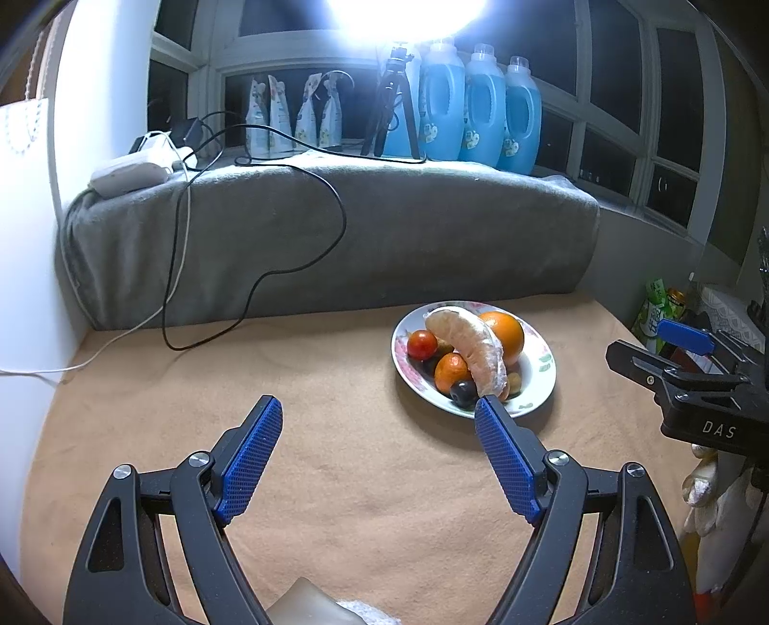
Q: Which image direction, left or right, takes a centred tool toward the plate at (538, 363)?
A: Right
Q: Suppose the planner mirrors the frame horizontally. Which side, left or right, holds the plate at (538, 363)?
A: Left
